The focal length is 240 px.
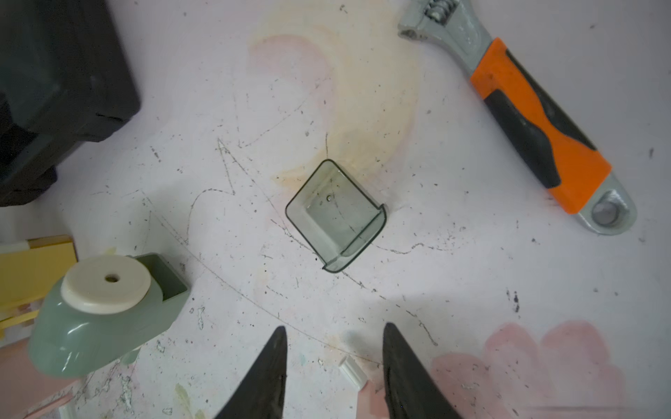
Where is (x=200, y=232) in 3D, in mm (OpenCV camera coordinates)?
(-125, 25, 224)

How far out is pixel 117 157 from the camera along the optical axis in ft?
0.83

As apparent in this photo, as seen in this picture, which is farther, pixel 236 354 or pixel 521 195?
pixel 236 354

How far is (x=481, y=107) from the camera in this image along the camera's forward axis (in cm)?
15.2

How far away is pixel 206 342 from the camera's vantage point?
0.744 ft

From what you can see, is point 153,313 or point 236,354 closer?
point 153,313

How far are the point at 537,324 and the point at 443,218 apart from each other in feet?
0.27

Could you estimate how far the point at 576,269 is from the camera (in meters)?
0.14

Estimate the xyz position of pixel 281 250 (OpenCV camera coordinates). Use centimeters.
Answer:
(-4.3, 3.6, 19.9)

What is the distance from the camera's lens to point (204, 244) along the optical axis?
0.22 m

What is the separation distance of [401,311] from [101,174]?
1.108 ft

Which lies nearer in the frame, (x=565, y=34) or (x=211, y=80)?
(x=565, y=34)

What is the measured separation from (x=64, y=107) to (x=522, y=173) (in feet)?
1.14

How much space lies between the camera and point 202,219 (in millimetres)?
222

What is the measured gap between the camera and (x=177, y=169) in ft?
0.75

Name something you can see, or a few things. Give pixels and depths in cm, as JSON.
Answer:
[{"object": "orange-handled wrench", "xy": [526, 119], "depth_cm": 13.3}, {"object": "tray", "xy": [336, 213], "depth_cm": 18.3}]

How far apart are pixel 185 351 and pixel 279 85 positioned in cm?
25.4

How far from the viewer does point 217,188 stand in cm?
21.6
